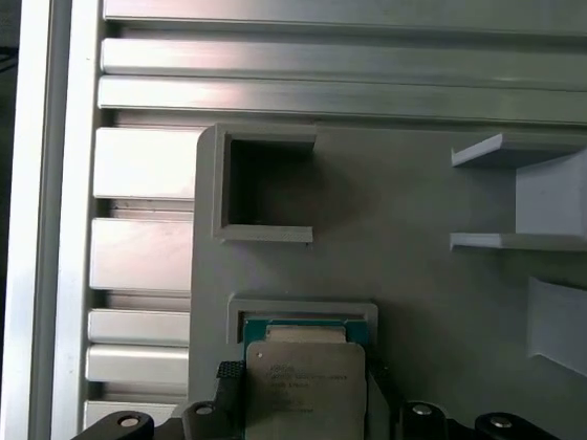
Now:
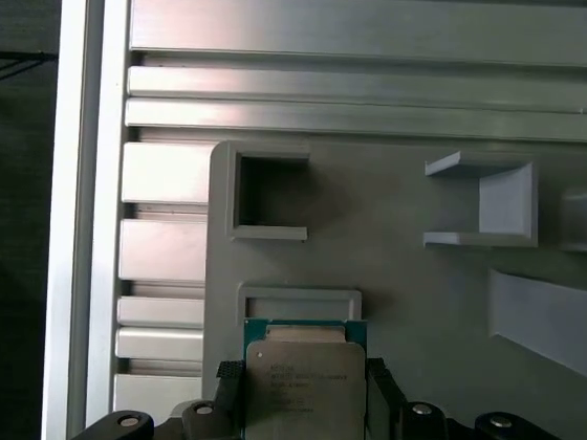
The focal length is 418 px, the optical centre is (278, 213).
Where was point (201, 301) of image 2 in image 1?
[187, 314]
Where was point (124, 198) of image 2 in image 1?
[96, 193]
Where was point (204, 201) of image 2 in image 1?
[191, 196]
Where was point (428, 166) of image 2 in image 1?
[455, 154]
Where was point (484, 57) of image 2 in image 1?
[520, 27]
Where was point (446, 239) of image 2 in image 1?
[482, 241]
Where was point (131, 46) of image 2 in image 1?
[105, 15]
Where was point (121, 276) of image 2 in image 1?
[92, 284]
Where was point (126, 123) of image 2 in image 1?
[99, 104]
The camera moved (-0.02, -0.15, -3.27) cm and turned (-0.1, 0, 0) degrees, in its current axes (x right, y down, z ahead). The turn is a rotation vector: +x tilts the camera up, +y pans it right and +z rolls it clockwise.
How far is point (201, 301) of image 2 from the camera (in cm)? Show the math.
Same point in image 1: (187, 314)
Lens distortion: small
Corrected for the turn = (187, 314) rotated by (0.1, 0, 0) degrees = (187, 313)
Shift in x = 187 - 201 = -14 px
Pixels from centre = 187 - 278 = -91 px
Depth = (focal length * move right - pixels from centre * move ahead) / shift = (418 * (-0.02) - (-91) * (-3.27)) / (-14) = (-8.36 - 297.57) / (-14) = -305.93 / (-14) = 21.9 cm
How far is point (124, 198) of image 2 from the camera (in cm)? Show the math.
Same point in image 1: (96, 193)
Lens distortion: small
Corrected for the turn = (96, 193) rotated by (0.1, 0, 0) degrees = (96, 192)
Shift in x = 96 - 124 = -28 px
Pixels from centre = 96 - 278 = -182 px
Depth = (focal length * move right - pixels from centre * move ahead) / shift = (418 * (-0.02) - (-182) * (-3.27)) / (-28) = (-8.36 - 595.14) / (-28) = -603.5 / (-28) = 21.6 cm
